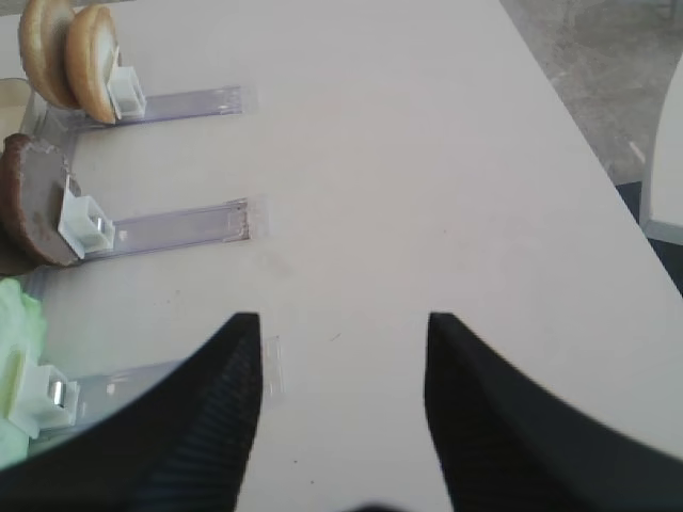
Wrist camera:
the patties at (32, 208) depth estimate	28.5 centimetres.
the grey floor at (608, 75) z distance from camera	167.8 centimetres.
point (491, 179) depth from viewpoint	39.5 centimetres.
